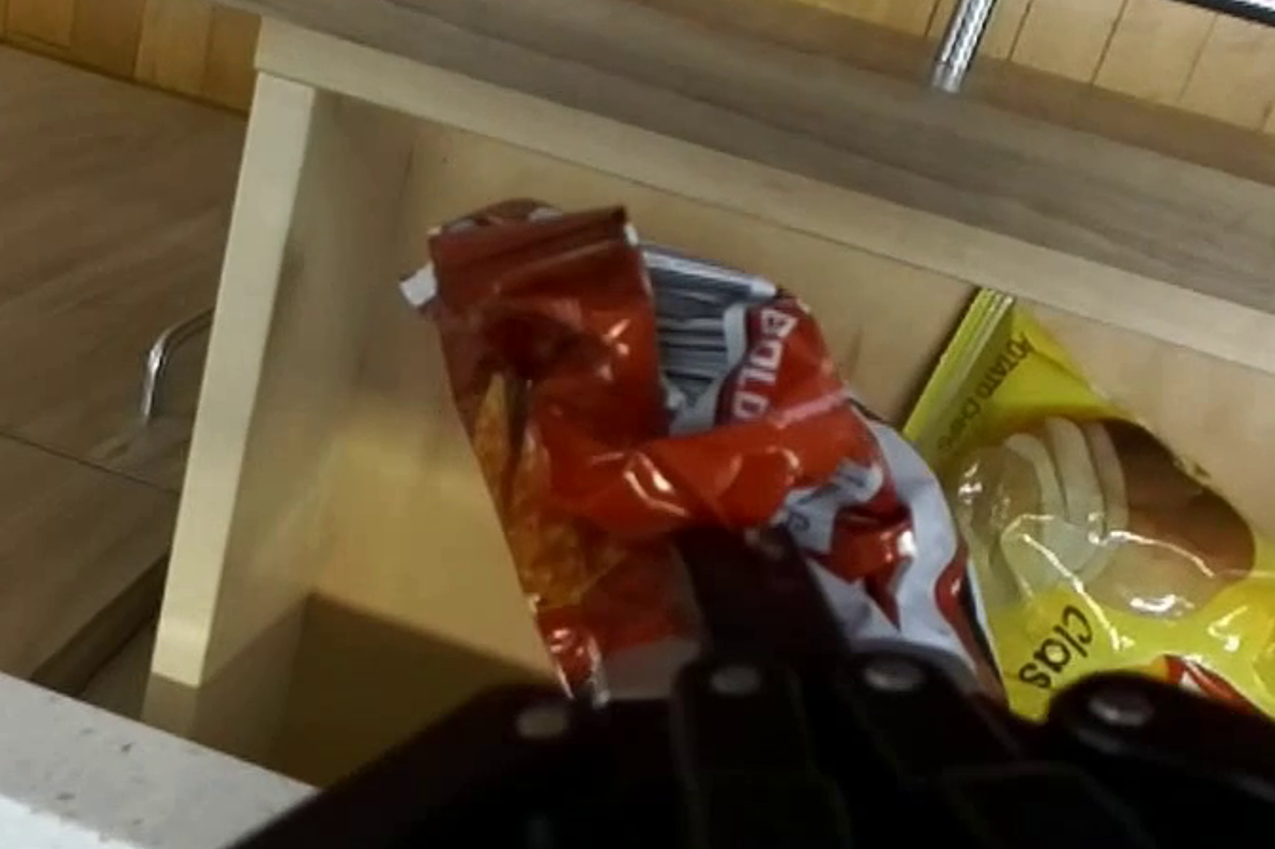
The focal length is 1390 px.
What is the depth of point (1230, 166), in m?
0.244
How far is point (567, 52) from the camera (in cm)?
24.7
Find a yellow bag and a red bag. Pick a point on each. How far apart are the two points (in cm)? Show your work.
Yellow bag: at (1156, 572), depth ≈ 32.5 cm
Red bag: at (690, 441), depth ≈ 16.8 cm
Gap in the image plane ≈ 13.4 cm
Depth gap = 32.5 − 16.8 = 15.7 cm
Total distance = √(gap in the image plane² + depth gap²) = √(13.4² + 15.7²) = 20.6 cm
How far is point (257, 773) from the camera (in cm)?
29.4
